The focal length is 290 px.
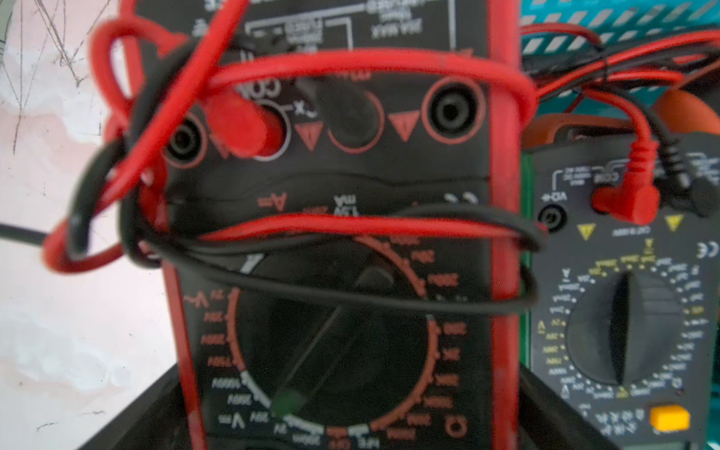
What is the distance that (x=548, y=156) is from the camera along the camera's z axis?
0.344 ft

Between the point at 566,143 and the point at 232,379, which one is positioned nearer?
the point at 232,379

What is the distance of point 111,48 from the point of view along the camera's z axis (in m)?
0.050

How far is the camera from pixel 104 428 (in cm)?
6.6

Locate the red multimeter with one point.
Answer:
(340, 348)

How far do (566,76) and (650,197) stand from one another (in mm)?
55

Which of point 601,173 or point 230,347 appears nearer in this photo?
point 230,347

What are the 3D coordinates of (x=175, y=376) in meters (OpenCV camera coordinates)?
(-0.050, 0.038, 0.080)

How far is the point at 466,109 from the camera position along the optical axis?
5.4cm

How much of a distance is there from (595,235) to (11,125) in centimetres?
36.2

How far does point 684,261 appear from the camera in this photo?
4.49 inches

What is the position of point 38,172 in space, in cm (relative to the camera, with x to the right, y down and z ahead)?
(-23.7, -3.6, 20.4)

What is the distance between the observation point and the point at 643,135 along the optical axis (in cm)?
9.3

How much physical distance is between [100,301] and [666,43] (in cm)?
34.0

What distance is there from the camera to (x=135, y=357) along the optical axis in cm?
21.1

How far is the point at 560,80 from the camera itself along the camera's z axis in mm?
121

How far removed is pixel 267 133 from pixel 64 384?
284 mm

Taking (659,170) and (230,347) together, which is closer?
(230,347)
